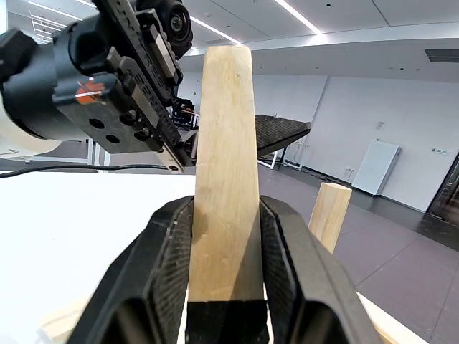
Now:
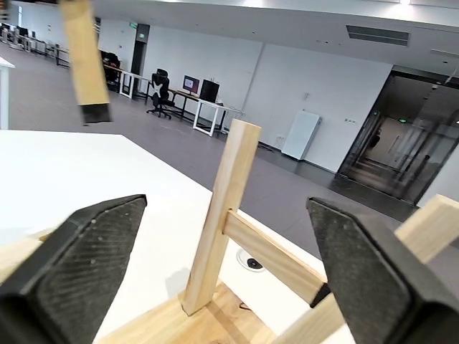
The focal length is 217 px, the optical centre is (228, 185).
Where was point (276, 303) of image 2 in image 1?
out of view
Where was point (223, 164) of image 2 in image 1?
[310, 227]
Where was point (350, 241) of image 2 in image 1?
on the gripper
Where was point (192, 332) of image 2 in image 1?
out of view
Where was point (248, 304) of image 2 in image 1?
out of view
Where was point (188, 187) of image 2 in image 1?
hidden
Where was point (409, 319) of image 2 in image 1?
on the gripper
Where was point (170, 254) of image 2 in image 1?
hidden
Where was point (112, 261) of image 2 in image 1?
on the gripper
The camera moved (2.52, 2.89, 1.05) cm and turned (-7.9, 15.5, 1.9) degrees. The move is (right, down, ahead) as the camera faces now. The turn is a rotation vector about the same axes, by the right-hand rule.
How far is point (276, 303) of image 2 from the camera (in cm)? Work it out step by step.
Same point in image 1: out of view, so can't triangulate
Depth: about 31.2 cm
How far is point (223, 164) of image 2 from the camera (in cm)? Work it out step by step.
Same point in image 1: (310, 227)
Lens distortion: small
Corrected for the turn = (310, 227) rotated by (7.9, -15.5, -1.9) degrees = (248, 193)
Disparity in y = 193 - 164 = 29 px
Pixels from centre = 193 - 185 = 8 px
Depth = (focal length * move down - pixels from centre * move ahead) / disparity = (217 * 2.89 - 8 * 1.05) / 29 = (627.13 - 8.4) / 29 = 618.73 / 29 = 21.3 cm
